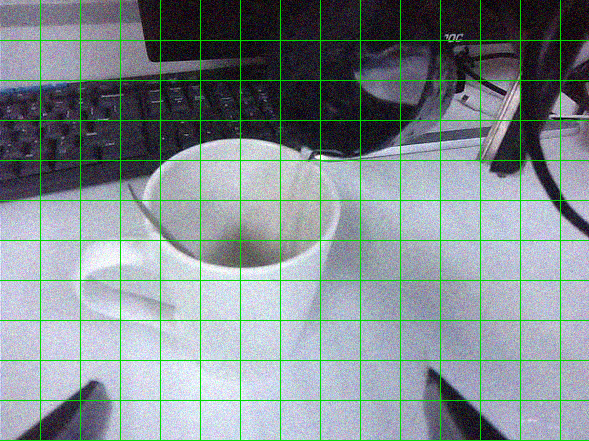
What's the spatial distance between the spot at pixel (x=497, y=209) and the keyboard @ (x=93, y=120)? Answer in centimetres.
I get 36.4 cm.

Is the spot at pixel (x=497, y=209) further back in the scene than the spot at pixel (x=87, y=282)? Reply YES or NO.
YES.

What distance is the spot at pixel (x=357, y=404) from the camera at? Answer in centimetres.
Somewhere near 24.9 cm.

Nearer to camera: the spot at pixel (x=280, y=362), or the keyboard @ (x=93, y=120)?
The spot at pixel (x=280, y=362), I think.

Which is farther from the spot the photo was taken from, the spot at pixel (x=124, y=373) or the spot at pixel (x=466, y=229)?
The spot at pixel (x=466, y=229) lies farther out.

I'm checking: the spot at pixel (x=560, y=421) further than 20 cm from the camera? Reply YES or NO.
YES.

